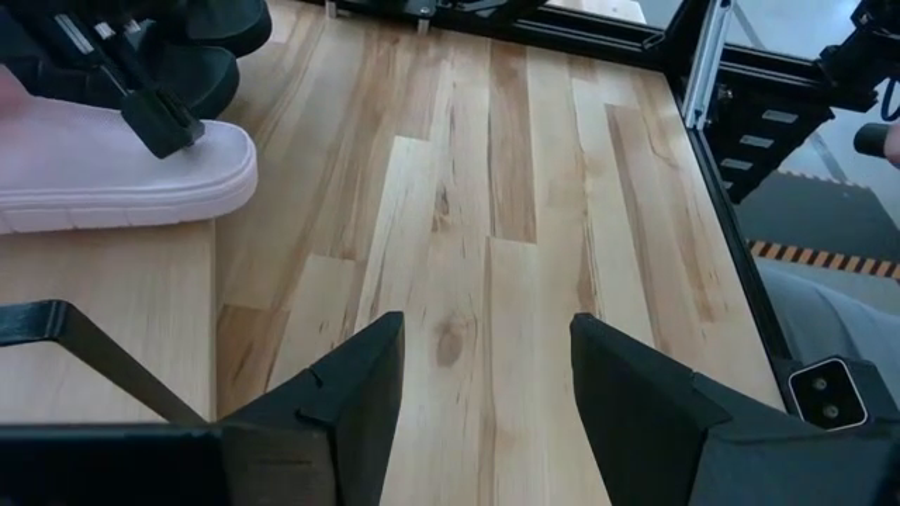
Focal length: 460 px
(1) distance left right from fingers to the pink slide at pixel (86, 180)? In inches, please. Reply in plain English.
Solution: Should be 8.5 inches to the left.
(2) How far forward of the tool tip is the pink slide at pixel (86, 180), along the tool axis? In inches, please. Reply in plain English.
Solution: 6.1 inches from the fingertips.
